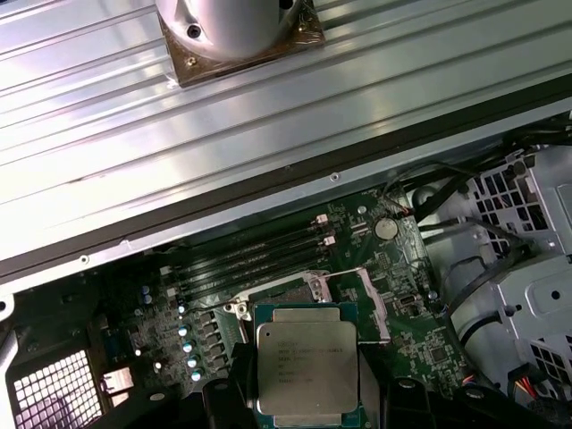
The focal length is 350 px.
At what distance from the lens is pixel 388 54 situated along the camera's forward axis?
1.152 ft

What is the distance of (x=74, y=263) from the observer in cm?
18.3

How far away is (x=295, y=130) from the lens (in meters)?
0.346

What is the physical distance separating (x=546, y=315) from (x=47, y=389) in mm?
347

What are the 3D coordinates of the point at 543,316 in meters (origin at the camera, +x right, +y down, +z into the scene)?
(0.177, 0.067, 0.240)

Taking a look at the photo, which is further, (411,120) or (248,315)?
(411,120)

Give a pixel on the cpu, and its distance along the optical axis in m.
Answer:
(306, 366), 0.150 m

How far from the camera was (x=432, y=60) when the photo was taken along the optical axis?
0.350 metres

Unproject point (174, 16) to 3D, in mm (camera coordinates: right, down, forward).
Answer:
(-102, -185, 320)

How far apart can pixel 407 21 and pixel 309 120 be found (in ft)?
0.473

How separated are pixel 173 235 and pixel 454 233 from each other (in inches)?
10.79

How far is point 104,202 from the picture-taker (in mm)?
343

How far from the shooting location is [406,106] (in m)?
0.346

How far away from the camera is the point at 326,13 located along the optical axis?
0.357m

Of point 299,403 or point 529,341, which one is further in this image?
point 529,341

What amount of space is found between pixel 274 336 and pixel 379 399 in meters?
0.055

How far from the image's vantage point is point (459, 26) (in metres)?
0.352
